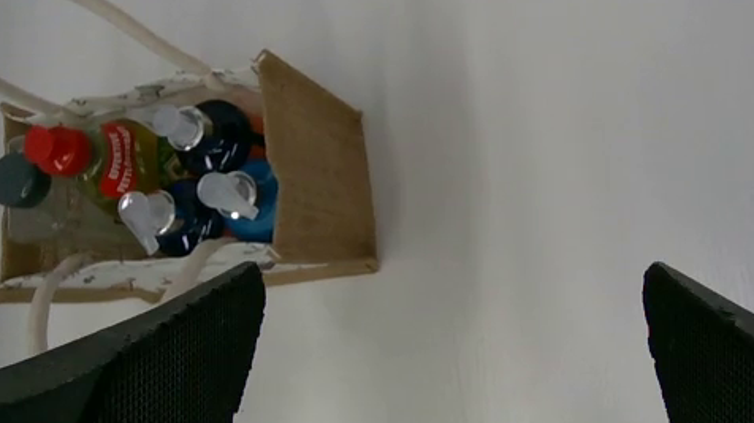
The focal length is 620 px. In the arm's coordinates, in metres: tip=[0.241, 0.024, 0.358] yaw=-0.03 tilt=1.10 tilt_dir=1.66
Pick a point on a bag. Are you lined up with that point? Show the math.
Bag: pixel (323, 240)
Spot straight below the gripper: (551, 305)
Offset right in the image ≈ -0.145 m
Offset up in the image ≈ 0.041 m
Image right, in the arm's axes = (cos(yaw), sin(yaw)) = (cos(-0.03), sin(-0.03)) = (1.000, -0.030)
Image up, in the arm's axes = (-sin(yaw), cos(yaw)) = (0.030, 1.000)
Move = offset right · image right + offset up · image up = -0.145 · (1.000, -0.030) + 0.041 · (0.030, 1.000) = (-0.144, 0.045) m
Goal = tip + move = (0.241, 0.024) + (-0.144, 0.045) = (0.097, 0.069) m
Distance to move = √((-0.144)² + 0.045²) = 0.151 m
Lined up (within 0.02 m)? 0.151 ≥ 0.02, so no
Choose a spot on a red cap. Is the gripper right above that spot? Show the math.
Red cap: pixel (59, 149)
Spot straight below the gripper: (551, 305)
Offset right in the image ≈ -0.270 m
Offset up in the image ≈ 0.084 m
Image right, in the arm's axes = (cos(yaw), sin(yaw)) = (cos(-0.03), sin(-0.03)) = (1.000, -0.030)
Image up, in the arm's axes = (-sin(yaw), cos(yaw)) = (0.030, 1.000)
Move = offset right · image right + offset up · image up = -0.270 · (1.000, -0.030) + 0.084 · (0.030, 1.000) = (-0.267, 0.092) m
Goal = tip + move = (0.241, 0.024) + (-0.267, 0.092) = (-0.026, 0.116) m
Distance to move = √((-0.267)² + 0.092²) = 0.282 m
Lined up (within 0.02 m)? 0.282 ≥ 0.02, so no
